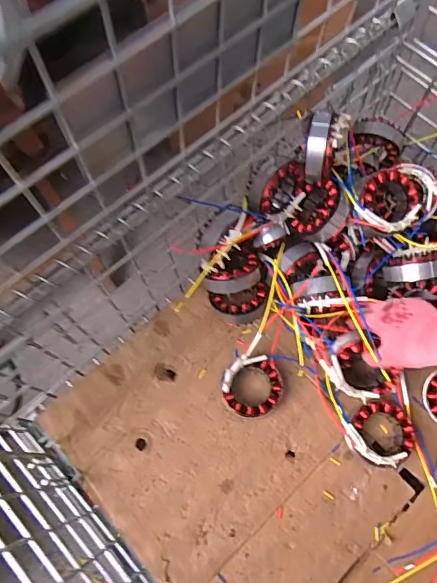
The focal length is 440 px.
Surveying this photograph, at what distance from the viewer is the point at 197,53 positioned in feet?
1.178

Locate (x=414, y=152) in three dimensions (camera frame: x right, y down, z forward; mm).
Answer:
(339, -240, 763)

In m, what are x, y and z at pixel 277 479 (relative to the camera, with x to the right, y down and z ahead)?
(0.081, 0.259, 0.609)

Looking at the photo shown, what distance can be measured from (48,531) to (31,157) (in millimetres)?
373

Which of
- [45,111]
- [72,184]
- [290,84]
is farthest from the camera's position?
[290,84]

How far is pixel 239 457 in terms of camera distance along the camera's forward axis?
2.041 ft

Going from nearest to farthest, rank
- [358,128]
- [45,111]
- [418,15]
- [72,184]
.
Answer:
[45,111] < [72,184] < [418,15] < [358,128]

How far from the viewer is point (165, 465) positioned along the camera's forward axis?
0.621m

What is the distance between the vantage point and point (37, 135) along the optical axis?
1.000ft

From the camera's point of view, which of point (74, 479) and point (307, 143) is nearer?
point (307, 143)

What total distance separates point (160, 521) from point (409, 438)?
1.153 ft

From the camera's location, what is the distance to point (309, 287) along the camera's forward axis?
1.938 feet

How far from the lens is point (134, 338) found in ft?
2.178

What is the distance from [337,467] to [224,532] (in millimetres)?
176

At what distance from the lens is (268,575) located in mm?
567

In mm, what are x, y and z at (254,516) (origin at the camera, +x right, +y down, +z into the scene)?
(48, 302, 594)

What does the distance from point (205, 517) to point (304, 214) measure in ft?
1.442

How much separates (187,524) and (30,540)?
0.773ft

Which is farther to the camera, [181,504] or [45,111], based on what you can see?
[181,504]

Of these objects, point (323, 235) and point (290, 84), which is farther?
point (323, 235)

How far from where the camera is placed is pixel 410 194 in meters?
0.601

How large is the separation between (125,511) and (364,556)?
318 millimetres

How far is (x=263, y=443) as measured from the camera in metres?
0.625
